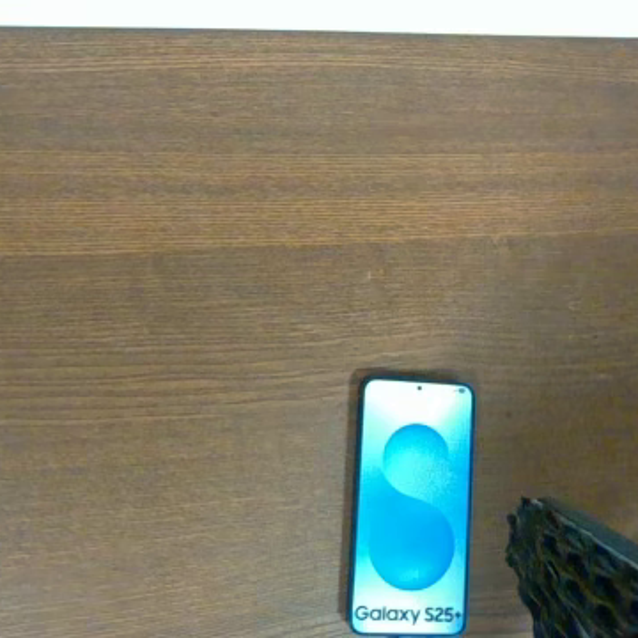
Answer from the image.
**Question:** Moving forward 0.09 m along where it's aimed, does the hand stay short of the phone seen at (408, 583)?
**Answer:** Yes

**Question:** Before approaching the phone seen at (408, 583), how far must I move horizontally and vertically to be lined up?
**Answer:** 0.095 m to the right, 0.234 m down

